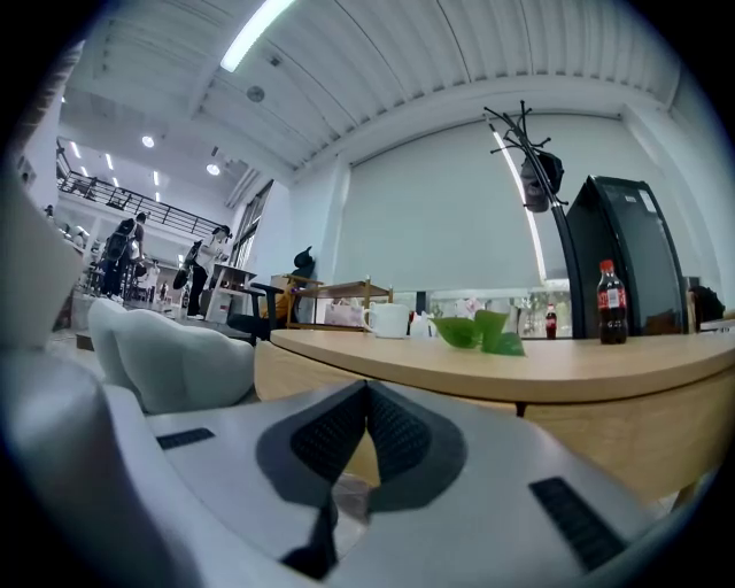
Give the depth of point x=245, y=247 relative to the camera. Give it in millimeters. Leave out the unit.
4593
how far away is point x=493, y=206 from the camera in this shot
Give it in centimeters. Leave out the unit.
107.2
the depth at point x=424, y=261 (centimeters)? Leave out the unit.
131.2
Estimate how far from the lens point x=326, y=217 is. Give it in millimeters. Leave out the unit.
1805
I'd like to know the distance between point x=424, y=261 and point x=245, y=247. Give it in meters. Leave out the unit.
5.558
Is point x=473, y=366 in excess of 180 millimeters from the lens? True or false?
false
